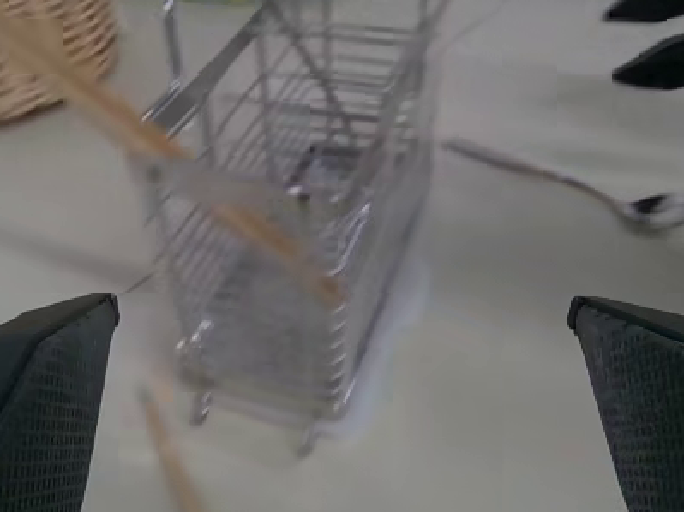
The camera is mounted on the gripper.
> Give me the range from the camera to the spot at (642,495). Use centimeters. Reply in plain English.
Seen from the camera, the spot at (642,495) lies at a depth of 9 centimeters.
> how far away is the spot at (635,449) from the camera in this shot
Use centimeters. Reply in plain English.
The spot at (635,449) has a depth from the camera of 9 centimeters.
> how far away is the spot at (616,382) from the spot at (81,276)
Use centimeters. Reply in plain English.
The distance from the spot at (81,276) to the spot at (616,382) is 34 centimeters.
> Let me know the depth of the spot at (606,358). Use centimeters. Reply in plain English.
In camera coordinates, the spot at (606,358) has a depth of 10 centimeters.
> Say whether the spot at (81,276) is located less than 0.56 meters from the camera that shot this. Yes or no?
Yes
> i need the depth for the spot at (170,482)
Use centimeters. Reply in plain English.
The spot at (170,482) sits 28 centimeters from the camera.
